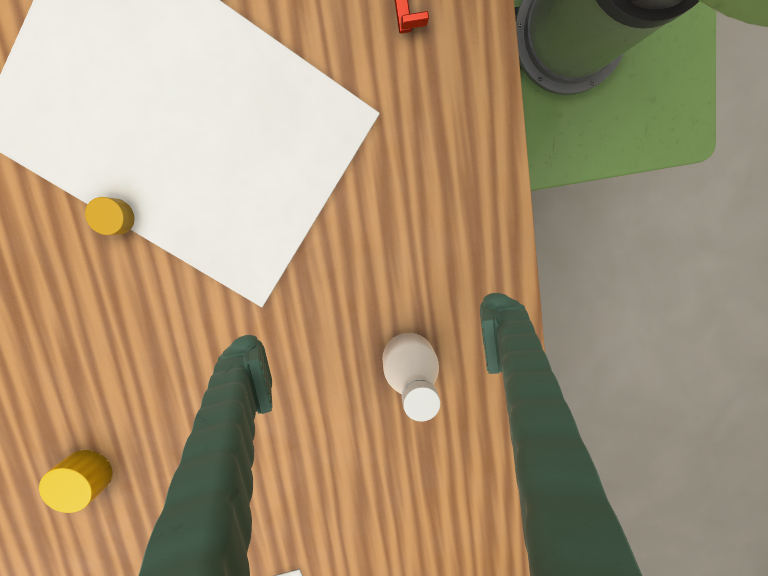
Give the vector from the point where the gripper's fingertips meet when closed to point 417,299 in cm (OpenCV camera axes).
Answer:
(4.7, -2.3, 18.6)

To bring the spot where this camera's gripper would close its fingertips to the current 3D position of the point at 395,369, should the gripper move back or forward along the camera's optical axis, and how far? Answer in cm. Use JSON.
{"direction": "forward", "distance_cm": 13.2}

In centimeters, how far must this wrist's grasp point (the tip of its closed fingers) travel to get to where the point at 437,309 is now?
20.2

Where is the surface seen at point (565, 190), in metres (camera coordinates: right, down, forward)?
(0.604, -0.324, 1.141)

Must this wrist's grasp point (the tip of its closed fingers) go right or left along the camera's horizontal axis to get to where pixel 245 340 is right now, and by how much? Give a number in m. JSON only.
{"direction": "left", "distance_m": 0.079}

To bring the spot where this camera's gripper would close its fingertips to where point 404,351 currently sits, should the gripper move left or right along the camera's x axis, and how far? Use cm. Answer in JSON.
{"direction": "right", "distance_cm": 2.8}

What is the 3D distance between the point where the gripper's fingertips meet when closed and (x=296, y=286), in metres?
0.206

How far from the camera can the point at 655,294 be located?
1.215 meters

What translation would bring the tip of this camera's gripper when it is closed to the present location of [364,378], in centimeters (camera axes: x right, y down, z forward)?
(-1.8, 7.7, 20.0)

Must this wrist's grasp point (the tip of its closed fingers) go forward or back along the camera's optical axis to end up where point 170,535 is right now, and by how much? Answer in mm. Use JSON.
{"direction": "back", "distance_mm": 150}

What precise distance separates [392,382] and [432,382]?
45mm

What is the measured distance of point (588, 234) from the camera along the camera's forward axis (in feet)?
3.836

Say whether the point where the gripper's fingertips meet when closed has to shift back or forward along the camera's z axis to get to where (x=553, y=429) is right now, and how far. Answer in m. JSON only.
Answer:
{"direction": "back", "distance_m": 0.135}

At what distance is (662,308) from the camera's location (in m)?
1.225

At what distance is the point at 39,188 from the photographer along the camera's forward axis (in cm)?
37.9

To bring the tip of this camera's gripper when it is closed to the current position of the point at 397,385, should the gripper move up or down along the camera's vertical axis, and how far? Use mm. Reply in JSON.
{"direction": "down", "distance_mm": 65}

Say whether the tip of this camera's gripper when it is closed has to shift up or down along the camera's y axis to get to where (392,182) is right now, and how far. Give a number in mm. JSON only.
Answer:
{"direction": "up", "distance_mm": 157}

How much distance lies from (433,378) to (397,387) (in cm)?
3.9

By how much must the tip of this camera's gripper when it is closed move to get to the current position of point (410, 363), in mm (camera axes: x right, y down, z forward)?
(34, 42, 124)

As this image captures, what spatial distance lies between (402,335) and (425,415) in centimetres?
11.6
